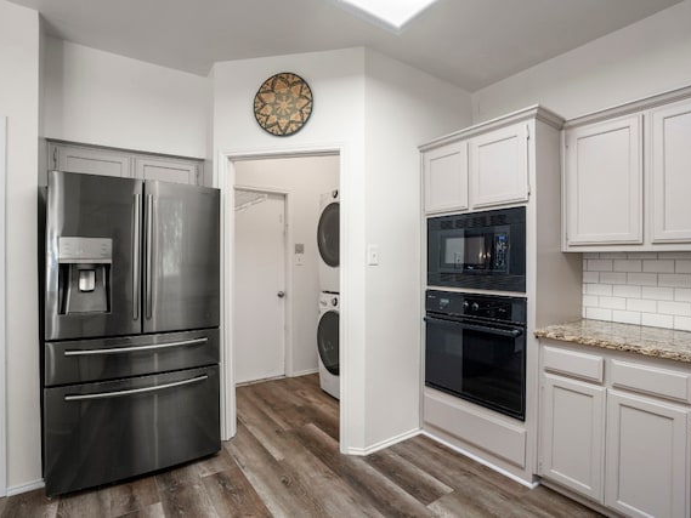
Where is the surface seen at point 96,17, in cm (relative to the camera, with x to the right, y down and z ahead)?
(-149, -145, 231)

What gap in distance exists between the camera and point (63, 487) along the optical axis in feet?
6.86

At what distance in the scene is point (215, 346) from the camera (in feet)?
8.26

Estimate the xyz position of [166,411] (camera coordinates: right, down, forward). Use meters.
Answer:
(-1.08, 0.93, 2.33)

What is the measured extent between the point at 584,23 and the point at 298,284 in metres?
3.29

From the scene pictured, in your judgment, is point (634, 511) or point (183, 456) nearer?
point (634, 511)

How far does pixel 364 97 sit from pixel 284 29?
64cm

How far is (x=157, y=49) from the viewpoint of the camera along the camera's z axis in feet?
8.73

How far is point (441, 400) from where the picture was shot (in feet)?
8.87

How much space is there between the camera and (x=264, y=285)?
13.5ft

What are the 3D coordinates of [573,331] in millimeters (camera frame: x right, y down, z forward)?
(1269, 405, 2087)

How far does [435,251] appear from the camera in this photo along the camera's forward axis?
2778 mm

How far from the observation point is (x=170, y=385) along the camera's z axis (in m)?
2.34

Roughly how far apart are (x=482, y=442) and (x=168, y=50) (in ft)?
11.1

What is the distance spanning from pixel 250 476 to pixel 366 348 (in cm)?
104

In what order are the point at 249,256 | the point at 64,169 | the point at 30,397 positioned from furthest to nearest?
the point at 249,256
the point at 64,169
the point at 30,397

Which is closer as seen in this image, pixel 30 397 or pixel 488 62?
pixel 30 397

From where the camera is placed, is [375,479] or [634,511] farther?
[375,479]

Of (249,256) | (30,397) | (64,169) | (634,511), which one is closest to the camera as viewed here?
(634,511)

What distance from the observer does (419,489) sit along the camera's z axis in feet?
7.13

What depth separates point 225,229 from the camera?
272cm

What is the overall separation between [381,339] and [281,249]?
1946 mm

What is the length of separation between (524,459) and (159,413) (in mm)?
2175
